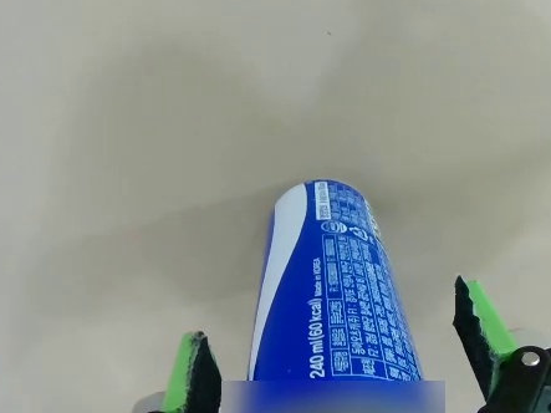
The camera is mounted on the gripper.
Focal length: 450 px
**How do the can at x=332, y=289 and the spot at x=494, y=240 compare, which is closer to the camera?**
can at x=332, y=289

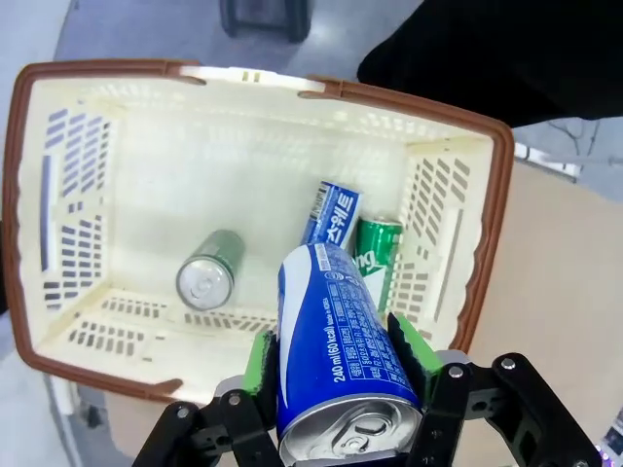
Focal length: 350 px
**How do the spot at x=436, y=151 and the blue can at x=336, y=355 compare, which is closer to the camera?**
blue can at x=336, y=355

